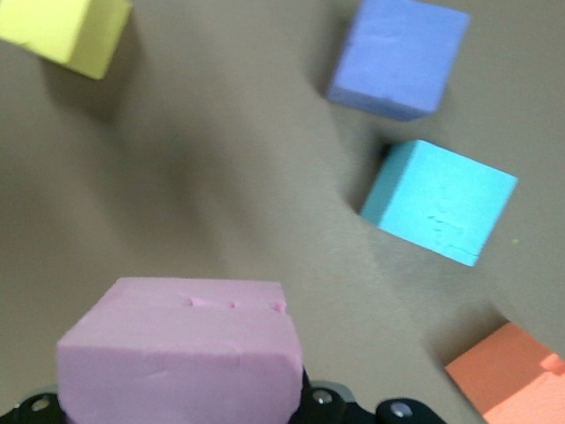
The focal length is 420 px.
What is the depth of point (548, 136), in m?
0.288
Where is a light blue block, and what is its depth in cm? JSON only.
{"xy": [434, 198], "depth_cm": 24.9}
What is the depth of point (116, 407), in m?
0.104
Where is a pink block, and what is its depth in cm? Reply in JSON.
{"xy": [181, 368], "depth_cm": 10.2}
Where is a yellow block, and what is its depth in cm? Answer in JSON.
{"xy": [59, 10], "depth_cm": 26.6}
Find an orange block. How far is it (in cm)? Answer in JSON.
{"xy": [511, 376], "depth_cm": 26.0}
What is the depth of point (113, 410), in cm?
10.4
